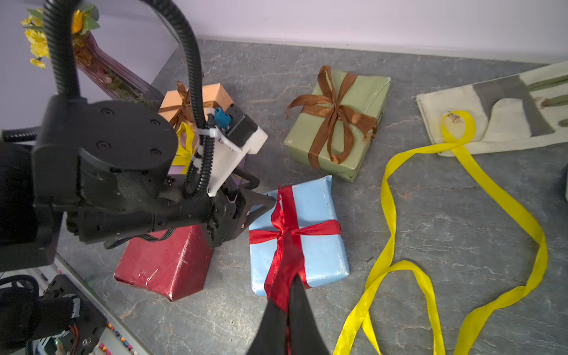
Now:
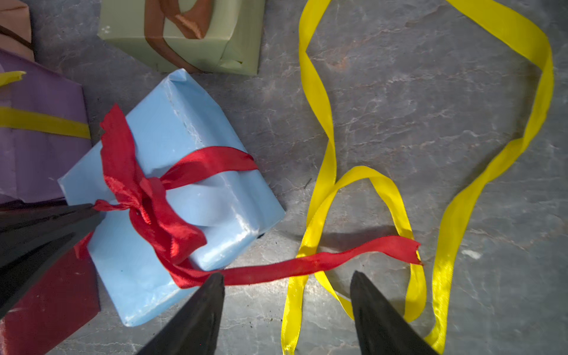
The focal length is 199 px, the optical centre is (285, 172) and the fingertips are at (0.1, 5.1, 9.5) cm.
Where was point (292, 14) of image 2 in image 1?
[382, 159]
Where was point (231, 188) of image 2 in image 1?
[340, 244]
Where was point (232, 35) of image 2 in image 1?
[355, 167]
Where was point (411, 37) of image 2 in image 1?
[454, 196]
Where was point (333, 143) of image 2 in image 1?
[393, 240]
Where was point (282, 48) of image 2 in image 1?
[371, 174]
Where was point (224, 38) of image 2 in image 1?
[350, 167]
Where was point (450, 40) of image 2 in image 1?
[480, 207]
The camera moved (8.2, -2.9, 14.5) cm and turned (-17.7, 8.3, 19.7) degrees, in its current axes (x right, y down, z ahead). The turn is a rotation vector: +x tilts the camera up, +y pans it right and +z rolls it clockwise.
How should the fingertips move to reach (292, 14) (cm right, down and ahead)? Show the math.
Same point in image 1: (382, 159)
Lens distortion: small, but non-square pixels can throw off triangulation
Depth ≈ 21.3 cm
Right of the camera ≈ 0.8 cm
Down from the camera ≈ -15.7 cm
Offset = (right, down, depth) - fingertips = (0.8, -15.7, 21.3) - (0.1, 5.1, 9.5) = (0.7, -20.8, 11.8) cm
Between the fingers? no
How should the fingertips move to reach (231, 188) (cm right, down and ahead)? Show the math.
Same point in image 1: (340, 244)
Lens distortion: small
With the camera's turn undone = (340, 244) rotated by (17.7, -8.3, -19.7) degrees = (318, 164)
Shift in x = 318 - 231 = 87 px
Pixels from centre = 318 - 285 = 33 px
Depth = (focal length · move right - pixels from centre · move ahead) / shift = (199 · 8.2 - 33 · 14.5) / 87 = (1631.8 - 478.5) / 87 = 1153.3 / 87 = 13.3 cm
Right of the camera = (x - centre x) · depth / focal length = (231 - 285) · 13.3 / 199 = -3.6 cm
Down from the camera = (y - centre y) · depth / focal length = (188 - 172) · 13.3 / 199 = 1.1 cm
Offset = (right, down, depth) - fingertips = (-3.6, 1.1, 13.3) - (0.1, 5.1, 9.5) = (-3.7, -4.0, 3.8) cm
Between the fingers? no
